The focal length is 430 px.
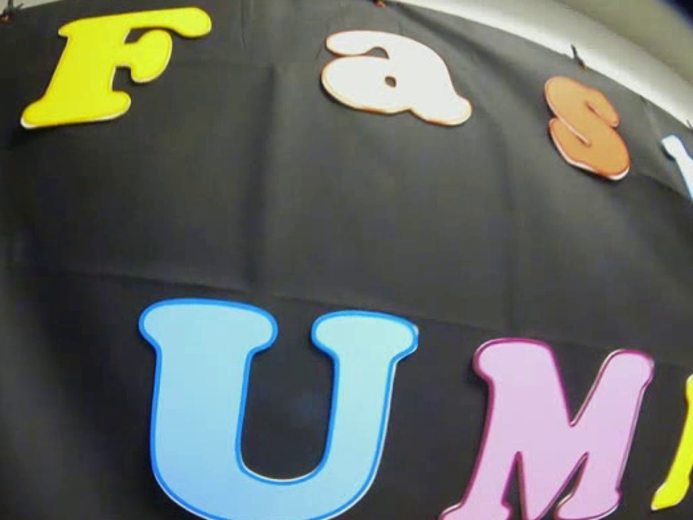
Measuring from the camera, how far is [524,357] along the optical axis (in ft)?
1.693

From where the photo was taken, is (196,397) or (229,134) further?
(229,134)

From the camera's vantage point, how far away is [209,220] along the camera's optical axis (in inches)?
19.99

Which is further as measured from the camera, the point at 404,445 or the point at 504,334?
the point at 504,334

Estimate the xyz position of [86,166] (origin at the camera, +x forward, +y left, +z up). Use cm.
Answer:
(49.4, 33.8, 16.5)

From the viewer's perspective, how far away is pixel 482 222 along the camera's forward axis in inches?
22.75

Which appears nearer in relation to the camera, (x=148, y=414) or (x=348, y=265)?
(x=148, y=414)

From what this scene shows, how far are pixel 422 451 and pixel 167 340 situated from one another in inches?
13.58

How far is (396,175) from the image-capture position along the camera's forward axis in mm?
579

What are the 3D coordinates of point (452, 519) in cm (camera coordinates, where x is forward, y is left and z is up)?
(43.9, -16.9, -34.7)

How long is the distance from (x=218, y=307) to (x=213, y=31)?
1.792 ft

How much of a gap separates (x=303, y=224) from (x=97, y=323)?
292 mm

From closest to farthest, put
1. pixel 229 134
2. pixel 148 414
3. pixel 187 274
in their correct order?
pixel 148 414 → pixel 187 274 → pixel 229 134

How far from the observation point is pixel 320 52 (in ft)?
2.103

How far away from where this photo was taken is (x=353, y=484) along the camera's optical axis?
1.422ft

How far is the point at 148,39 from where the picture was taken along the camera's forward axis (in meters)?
0.590

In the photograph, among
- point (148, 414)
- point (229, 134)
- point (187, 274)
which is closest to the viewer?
point (148, 414)

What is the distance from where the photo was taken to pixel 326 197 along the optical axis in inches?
21.56

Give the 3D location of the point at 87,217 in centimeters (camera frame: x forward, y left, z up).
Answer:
(47.3, 32.4, 7.6)

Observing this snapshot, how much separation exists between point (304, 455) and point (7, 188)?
1.908ft

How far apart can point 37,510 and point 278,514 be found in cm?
31.2

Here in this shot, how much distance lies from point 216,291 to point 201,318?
0.132 feet

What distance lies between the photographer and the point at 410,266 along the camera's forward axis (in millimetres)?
537
